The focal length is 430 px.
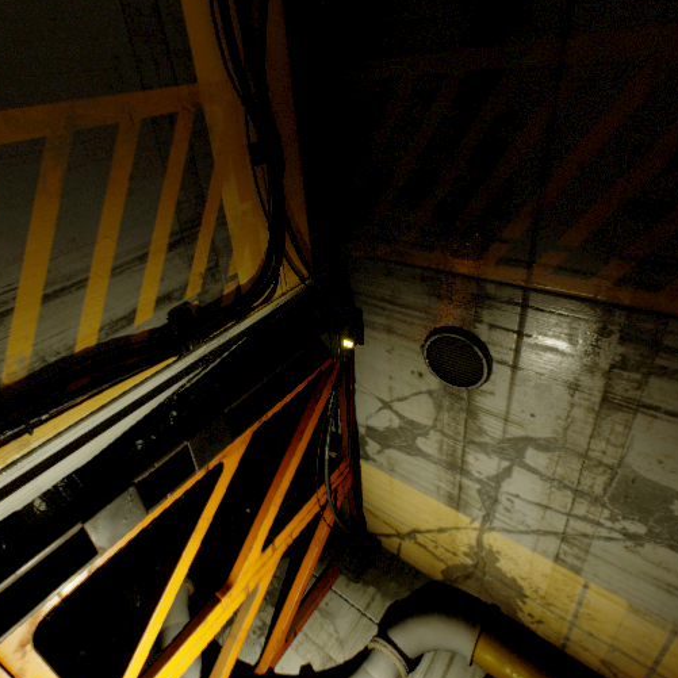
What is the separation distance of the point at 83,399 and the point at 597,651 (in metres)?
7.32

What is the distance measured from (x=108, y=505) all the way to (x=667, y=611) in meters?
6.09

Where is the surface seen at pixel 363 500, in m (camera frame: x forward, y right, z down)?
(8.21, 0.40, 2.90)

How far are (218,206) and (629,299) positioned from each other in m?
3.65

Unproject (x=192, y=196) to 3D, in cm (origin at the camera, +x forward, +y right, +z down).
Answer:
(341, -121, -118)

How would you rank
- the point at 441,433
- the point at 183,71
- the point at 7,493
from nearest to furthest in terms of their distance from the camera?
the point at 183,71 → the point at 7,493 → the point at 441,433

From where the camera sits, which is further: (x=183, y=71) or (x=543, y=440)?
(x=543, y=440)

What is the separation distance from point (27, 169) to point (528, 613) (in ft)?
26.9

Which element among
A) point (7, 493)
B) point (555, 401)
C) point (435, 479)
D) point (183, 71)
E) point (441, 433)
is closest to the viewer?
point (183, 71)

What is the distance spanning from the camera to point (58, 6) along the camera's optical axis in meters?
2.29

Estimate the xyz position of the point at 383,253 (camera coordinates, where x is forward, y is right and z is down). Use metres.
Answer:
(5.16, 0.51, -1.04)

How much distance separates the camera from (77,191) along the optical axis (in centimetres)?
268

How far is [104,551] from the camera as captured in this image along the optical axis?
12.1 ft

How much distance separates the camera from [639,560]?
528 centimetres

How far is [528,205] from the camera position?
13.0 feet

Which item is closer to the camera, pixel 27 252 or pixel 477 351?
pixel 27 252

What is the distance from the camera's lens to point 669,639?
18.4ft

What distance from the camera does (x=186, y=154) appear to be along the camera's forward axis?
324 centimetres

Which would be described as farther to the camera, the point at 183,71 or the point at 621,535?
the point at 621,535

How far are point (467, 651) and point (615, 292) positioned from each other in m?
5.66

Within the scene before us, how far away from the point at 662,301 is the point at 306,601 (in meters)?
6.99

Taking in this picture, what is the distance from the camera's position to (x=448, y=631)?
6869mm

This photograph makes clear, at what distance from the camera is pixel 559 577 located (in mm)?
6169
